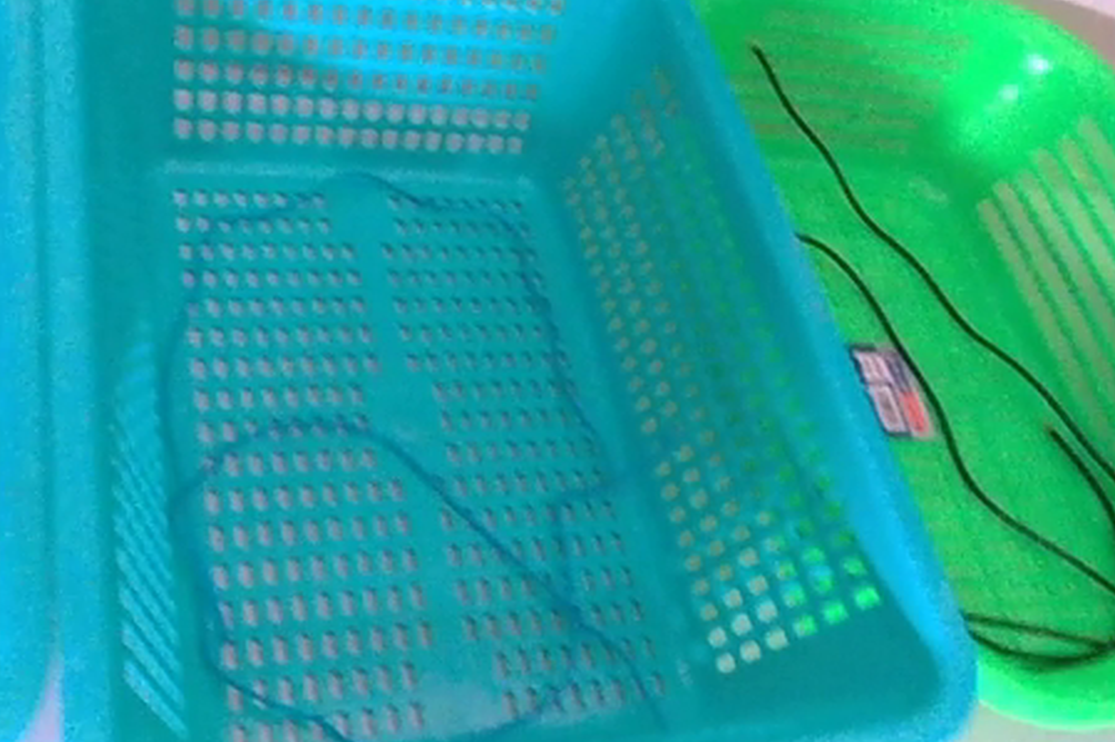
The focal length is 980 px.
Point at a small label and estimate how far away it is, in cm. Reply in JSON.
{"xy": [895, 388], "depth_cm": 48.8}
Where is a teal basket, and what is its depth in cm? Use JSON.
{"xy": [490, 527], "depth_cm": 39.2}
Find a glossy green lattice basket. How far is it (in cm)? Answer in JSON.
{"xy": [994, 147], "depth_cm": 54.5}
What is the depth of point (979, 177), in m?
0.56
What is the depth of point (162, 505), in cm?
34.9
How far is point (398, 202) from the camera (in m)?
0.46
